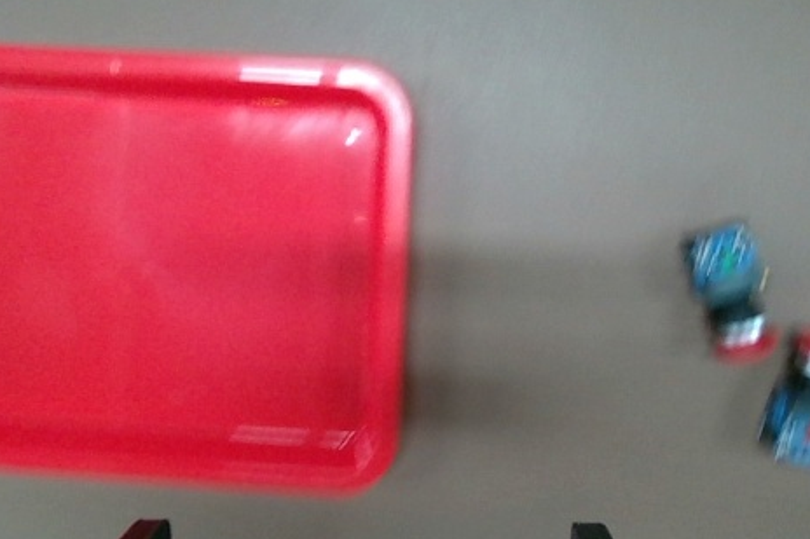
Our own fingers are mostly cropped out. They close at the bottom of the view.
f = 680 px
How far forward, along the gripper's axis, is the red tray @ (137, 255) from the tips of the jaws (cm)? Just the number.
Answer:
27.9
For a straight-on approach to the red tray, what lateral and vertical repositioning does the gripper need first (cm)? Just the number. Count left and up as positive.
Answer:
[17.1, 5.5]
